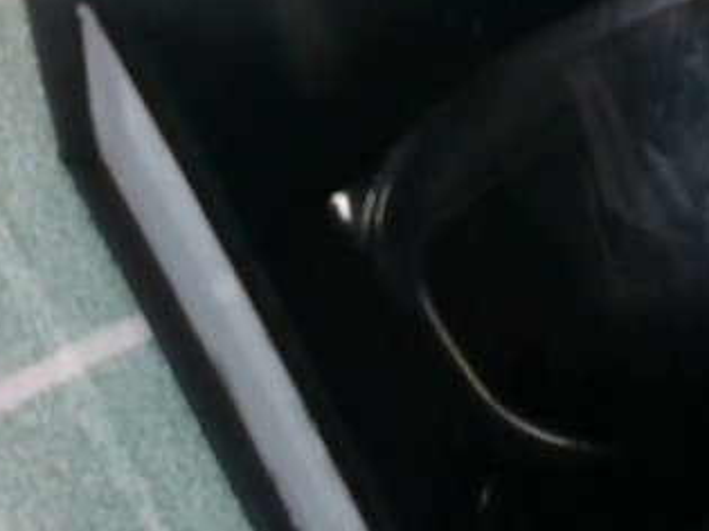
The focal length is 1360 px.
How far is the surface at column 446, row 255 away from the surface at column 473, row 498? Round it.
about 2 centimetres
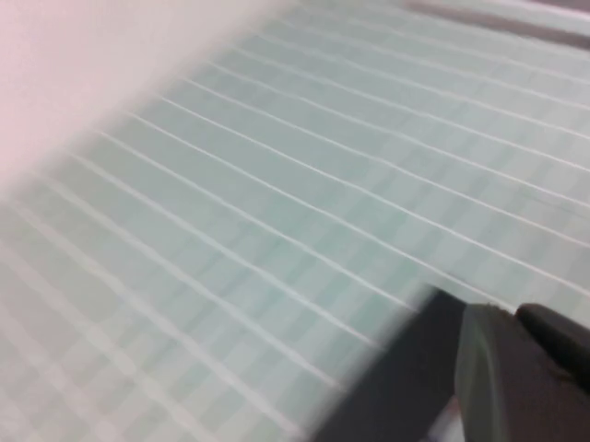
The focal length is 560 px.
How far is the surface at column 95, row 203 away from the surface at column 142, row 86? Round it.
about 20 centimetres
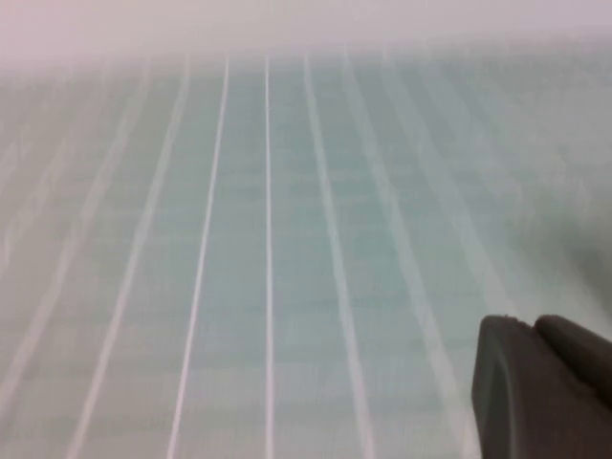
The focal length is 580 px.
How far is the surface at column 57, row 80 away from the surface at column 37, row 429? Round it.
about 54 centimetres
